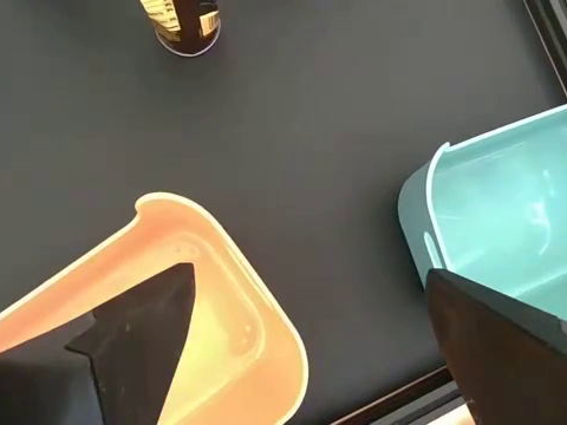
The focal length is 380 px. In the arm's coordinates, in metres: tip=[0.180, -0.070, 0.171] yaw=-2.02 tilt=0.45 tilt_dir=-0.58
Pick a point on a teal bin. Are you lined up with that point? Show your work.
Teal bin: at (527, 204)
Where the gripper would land: (277, 260)
Offset right in the image: about 0.203 m
Offset up in the image: about 0.044 m
Image right, in the arm's axes = (cos(yaw), sin(yaw)) = (cos(-2.02), sin(-2.02)) = (-0.434, -0.901)
Image up, in the arm's axes = (-sin(yaw), cos(yaw)) = (0.901, -0.434)
Move = offset right * image right + offset up * image up = 0.203 * (-0.434, -0.901) + 0.044 * (0.901, -0.434) = (-0.048, -0.202) m
New position = tip + move = (0.180, -0.070) + (-0.048, -0.202) = (0.132, -0.272) m
Distance to move = sqrt((-0.048)^2 + (-0.202)^2) = 0.208 m
Lined up (within 0.02 m)? 0.208 >= 0.02, so no
